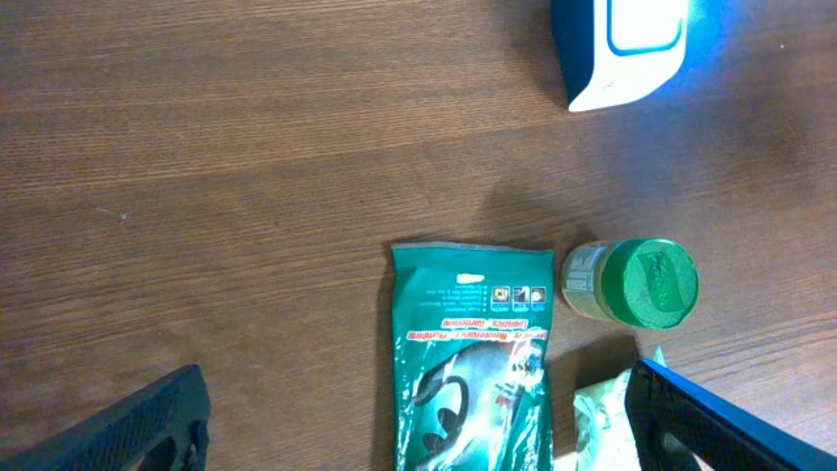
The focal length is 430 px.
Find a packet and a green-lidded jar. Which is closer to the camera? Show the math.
Packet: pixel (472, 292), depth ≈ 34.0 cm
Green-lidded jar: pixel (629, 279), depth ≈ 30.0 cm
Compare the depths: 30.0 < 34.0
Closer to the camera: green-lidded jar
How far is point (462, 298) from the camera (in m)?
0.338
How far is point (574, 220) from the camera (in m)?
0.387
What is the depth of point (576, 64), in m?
0.363
